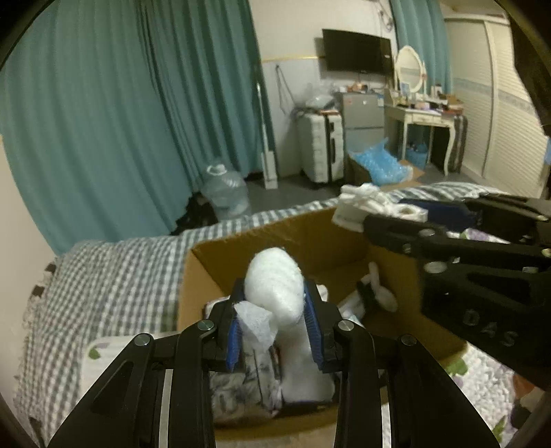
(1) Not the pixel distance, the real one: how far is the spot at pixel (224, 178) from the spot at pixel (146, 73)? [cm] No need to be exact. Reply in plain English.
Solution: It's about 118 cm.
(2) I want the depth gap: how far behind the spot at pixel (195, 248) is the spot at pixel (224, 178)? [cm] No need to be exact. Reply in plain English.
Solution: Estimated 114 cm.
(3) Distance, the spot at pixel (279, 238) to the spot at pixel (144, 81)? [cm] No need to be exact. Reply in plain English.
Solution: 177 cm
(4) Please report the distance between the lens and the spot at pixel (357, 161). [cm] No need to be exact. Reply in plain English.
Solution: Around 139 cm.
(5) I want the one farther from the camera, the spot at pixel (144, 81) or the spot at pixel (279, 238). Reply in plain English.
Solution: The spot at pixel (144, 81), I'd say.
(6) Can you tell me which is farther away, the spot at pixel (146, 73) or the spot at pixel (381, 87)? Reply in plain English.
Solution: The spot at pixel (381, 87), by depth.
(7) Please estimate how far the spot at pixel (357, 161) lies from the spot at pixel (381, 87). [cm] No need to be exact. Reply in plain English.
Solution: About 102 cm apart.
